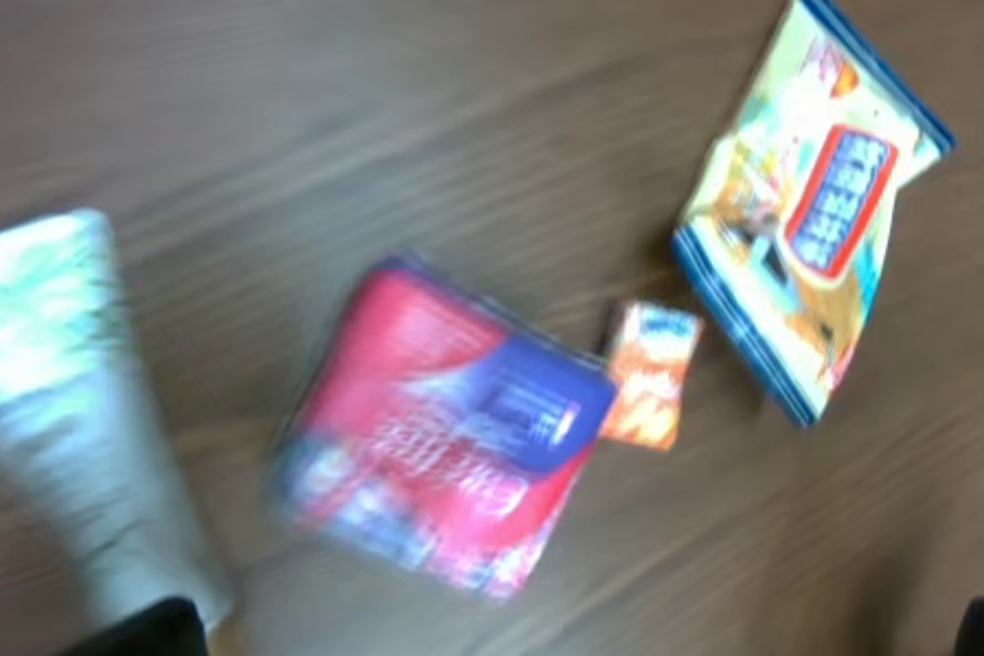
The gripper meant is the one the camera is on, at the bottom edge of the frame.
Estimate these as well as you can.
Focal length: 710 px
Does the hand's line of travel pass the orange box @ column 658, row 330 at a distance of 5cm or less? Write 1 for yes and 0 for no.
0
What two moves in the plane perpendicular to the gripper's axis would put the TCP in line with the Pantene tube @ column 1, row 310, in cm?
22.7cm left, 2.5cm down
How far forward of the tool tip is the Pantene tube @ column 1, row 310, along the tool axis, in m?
0.197m
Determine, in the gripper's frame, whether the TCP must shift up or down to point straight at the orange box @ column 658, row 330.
down
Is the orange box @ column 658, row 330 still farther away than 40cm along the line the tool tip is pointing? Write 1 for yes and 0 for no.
0
